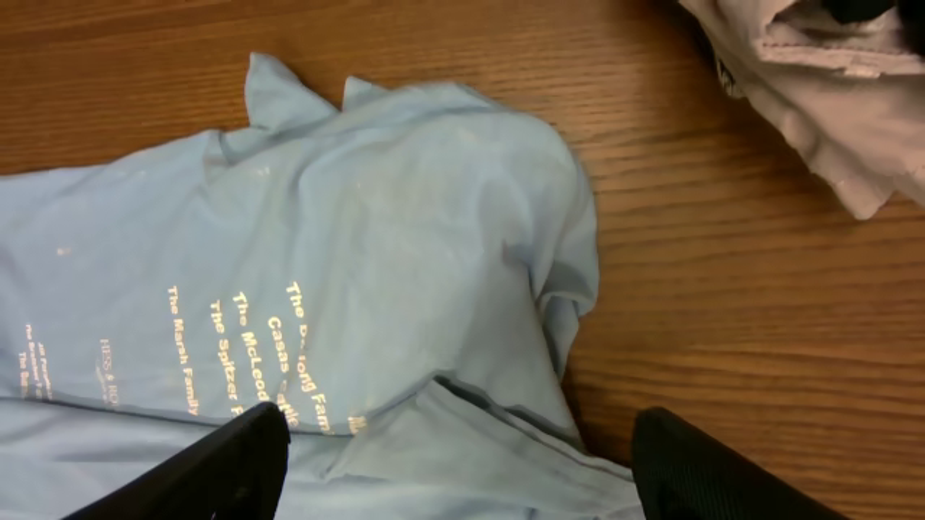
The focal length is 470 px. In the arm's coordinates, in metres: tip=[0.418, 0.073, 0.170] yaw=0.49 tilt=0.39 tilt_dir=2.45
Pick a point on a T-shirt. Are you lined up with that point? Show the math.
T-shirt: pixel (325, 262)
Where the gripper would land: (507, 299)
Gap right in the picture ≈ -0.111 m
Gap up in the picture ≈ 0.019 m
Picture right, in the arm's axes = (cos(yaw), sin(yaw)) = (cos(0.49), sin(0.49)) = (0.882, 0.471)
Picture up, in the arm's axes = (-sin(yaw), cos(yaw)) = (-0.471, 0.882)
Move = gap right × picture right + gap up × picture up = -0.111 × (0.882, 0.471) + 0.019 × (-0.471, 0.882) = (-0.107, -0.036) m
New position = tip + move = (0.418, 0.073) + (-0.107, -0.036) = (0.311, 0.037) m
Length of the move = √((-0.107)² + (-0.036)²) = 0.113 m
Lined up (within 0.02 m)? 0.113 ≥ 0.02, so no
